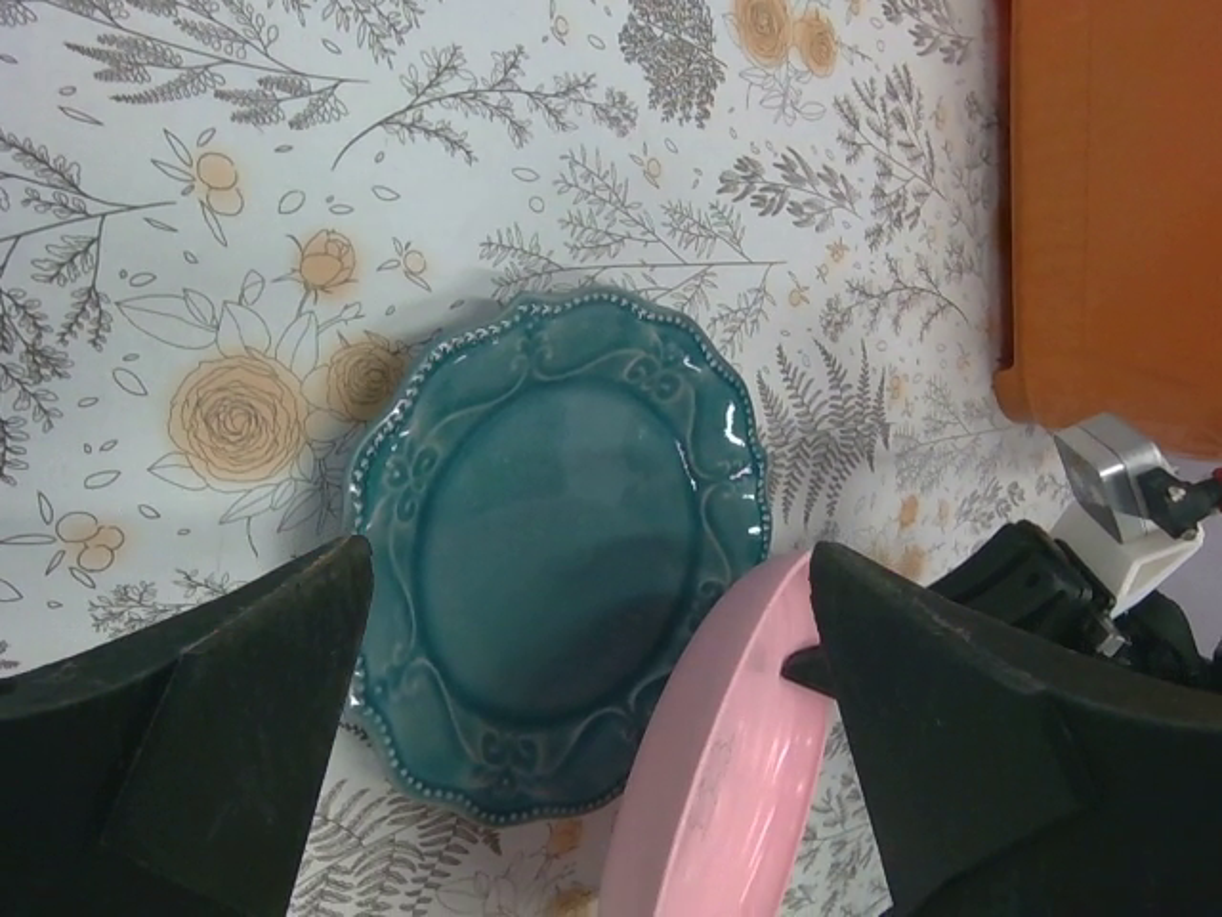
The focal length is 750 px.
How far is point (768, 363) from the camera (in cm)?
37.0
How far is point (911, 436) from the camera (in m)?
0.459
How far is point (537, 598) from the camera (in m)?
0.290
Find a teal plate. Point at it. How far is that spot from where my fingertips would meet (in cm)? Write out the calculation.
Where the fingertips would meet: at (589, 556), depth ≈ 14.9 cm
Teal plate: at (556, 575), depth ≈ 29.4 cm
Forward = object depth - fingertip depth = 29.4 - 14.9 = 14.5 cm
Right of the fingertips ≈ -1.4 cm
Down from the fingertips ≈ 2.5 cm
Total distance = sqrt(forward^2 + right^2 + down^2) = sqrt(14.5^2 + (-1.4)^2 + 2.5^2) = 14.8 cm
